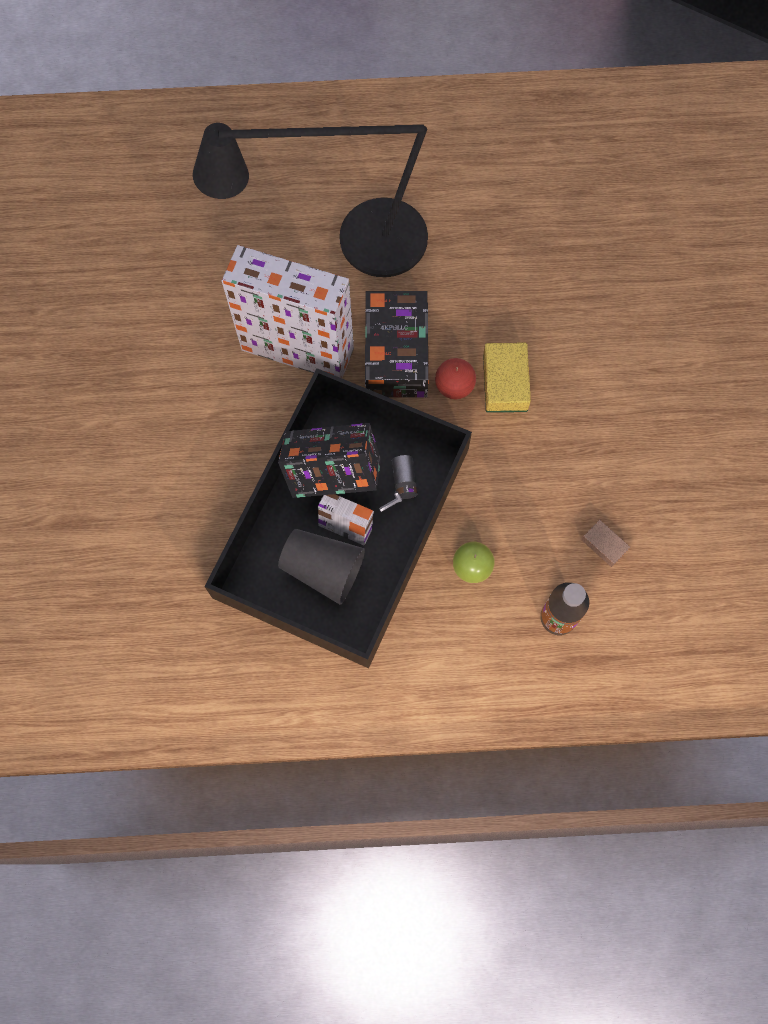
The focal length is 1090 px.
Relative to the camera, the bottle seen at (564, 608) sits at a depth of 151 cm.
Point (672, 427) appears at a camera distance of 173 cm.
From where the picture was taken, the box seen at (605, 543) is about 165 cm away.
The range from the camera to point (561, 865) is 219 cm.
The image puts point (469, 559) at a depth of 161 cm.
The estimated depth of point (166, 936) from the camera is 216 cm.
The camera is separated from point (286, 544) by 159 cm.
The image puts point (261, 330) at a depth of 167 cm.
